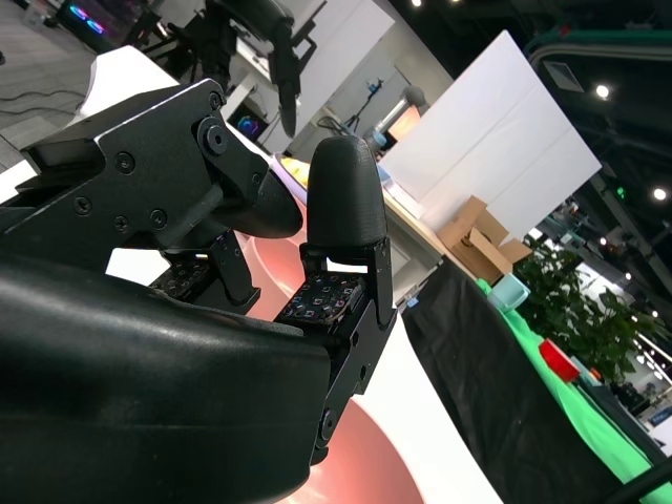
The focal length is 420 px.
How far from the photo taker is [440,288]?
1131mm

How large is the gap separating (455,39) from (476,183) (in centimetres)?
301.0

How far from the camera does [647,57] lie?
2782 mm

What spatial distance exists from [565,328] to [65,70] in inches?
151.14

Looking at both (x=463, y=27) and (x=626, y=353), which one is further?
(x=463, y=27)

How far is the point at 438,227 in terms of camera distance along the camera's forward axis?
2235 millimetres

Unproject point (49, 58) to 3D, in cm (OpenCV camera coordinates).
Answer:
(-159.7, -108.8, 225.9)

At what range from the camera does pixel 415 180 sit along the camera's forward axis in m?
2.123

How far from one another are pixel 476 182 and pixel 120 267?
6.968ft

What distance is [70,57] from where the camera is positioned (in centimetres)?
248.5

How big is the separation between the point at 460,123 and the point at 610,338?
2260 mm

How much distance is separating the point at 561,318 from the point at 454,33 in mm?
3135

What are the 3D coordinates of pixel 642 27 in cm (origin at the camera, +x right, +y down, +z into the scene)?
(219.3, -164.7, 296.4)

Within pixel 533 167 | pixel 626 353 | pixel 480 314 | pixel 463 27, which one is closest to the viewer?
pixel 480 314

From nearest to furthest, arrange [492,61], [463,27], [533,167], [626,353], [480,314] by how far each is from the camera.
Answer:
[480,314] < [492,61] < [533,167] < [626,353] < [463,27]

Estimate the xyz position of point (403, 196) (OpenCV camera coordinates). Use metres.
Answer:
(0.305, -0.276, 1.964)

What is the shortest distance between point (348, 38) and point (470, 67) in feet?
5.344

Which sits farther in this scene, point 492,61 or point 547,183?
point 547,183

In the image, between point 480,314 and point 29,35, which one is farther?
point 29,35

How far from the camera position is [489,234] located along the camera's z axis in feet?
7.116

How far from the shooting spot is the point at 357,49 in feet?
10.833

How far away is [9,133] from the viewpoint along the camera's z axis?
1.483m

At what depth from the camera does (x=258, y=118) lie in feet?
8.807
